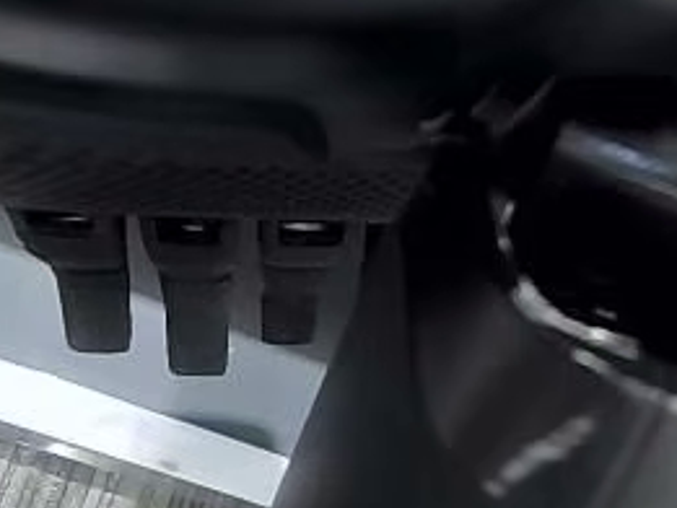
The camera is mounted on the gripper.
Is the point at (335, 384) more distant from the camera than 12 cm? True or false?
false
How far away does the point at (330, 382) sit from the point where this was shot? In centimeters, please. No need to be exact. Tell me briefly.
Depth: 7 cm.
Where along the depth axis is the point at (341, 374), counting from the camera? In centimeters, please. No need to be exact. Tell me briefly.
Estimated at 7 cm.
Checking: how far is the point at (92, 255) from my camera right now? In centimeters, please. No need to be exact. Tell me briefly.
12 cm or so.
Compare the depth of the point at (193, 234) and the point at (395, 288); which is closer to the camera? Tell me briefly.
Going with the point at (395, 288).
